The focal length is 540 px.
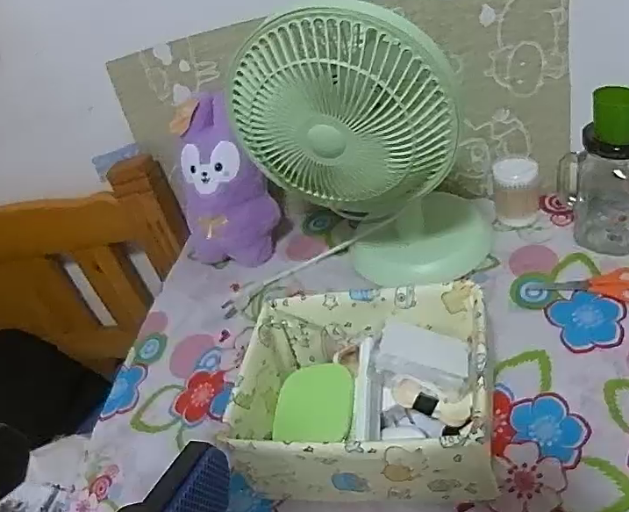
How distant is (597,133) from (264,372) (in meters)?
0.397

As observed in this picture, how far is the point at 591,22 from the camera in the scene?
0.520 m

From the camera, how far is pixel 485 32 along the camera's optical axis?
56.4 centimetres

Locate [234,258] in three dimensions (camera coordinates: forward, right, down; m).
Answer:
(0.710, -0.106, 0.003)

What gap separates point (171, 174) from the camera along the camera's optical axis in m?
0.779

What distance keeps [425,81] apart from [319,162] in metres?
0.119

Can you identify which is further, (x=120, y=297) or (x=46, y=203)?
(x=120, y=297)

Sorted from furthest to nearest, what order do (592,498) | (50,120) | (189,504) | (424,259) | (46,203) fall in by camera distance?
1. (46,203)
2. (50,120)
3. (424,259)
4. (592,498)
5. (189,504)

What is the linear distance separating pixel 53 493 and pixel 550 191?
819mm

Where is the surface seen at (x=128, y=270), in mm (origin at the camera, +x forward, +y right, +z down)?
(895, -323, 19)

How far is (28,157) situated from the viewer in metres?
0.810

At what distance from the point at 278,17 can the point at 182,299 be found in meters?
0.405

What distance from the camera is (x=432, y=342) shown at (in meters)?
0.438

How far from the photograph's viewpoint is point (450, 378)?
41.7cm

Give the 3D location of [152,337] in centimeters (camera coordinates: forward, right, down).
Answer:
(65.6, -20.7, 9.8)

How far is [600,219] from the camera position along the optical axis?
520mm

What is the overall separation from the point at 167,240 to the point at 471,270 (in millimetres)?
450

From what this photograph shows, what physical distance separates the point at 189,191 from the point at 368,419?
40.2 cm

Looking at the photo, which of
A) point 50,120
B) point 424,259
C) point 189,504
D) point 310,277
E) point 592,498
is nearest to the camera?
point 189,504

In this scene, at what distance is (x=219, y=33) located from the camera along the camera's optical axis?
63.2cm

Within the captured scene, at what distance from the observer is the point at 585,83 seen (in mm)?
568

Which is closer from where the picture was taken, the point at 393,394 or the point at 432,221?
the point at 393,394
